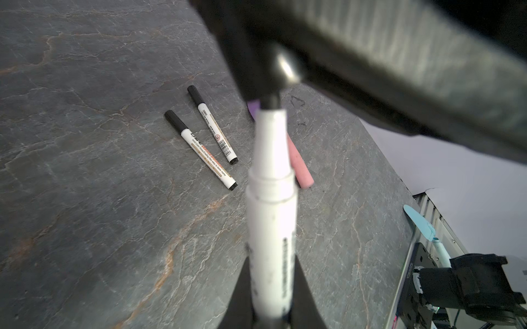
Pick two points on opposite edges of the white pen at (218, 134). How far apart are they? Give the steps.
True size ≈ 13.9 cm
Edge pixels: (189, 85), (235, 163)
Apparent size = √((235 − 189)² + (163 − 85)²) = 91 px
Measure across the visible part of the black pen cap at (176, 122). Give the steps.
True size ≈ 3.3 cm
Edge pixels: (166, 111), (183, 130)
Apparent size = √((183 − 166)² + (130 − 111)²) = 25 px
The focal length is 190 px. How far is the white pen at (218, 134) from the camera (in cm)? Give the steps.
Distance = focal length × true size ÷ apparent size = 190 × 13.9 ÷ 91 = 29.0 cm
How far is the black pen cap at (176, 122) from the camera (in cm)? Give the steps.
Distance = focal length × true size ÷ apparent size = 190 × 3.3 ÷ 25 = 25.1 cm
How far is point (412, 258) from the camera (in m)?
0.41
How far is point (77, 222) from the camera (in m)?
0.18
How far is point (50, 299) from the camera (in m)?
0.15
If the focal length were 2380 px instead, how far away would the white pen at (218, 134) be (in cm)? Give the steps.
Distance = focal length × true size ÷ apparent size = 2380 × 13.9 ÷ 91 = 363.5 cm
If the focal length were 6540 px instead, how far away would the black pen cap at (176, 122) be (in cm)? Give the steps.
Distance = focal length × true size ÷ apparent size = 6540 × 3.3 ÷ 25 = 863.3 cm
